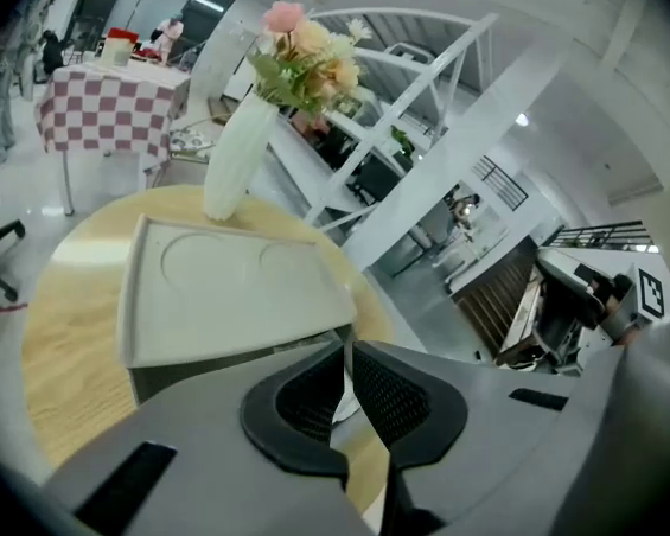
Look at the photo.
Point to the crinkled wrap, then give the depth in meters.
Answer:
Crinkled wrap not visible.
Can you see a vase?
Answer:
Yep.
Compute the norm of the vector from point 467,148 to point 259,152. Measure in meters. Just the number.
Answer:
1.18
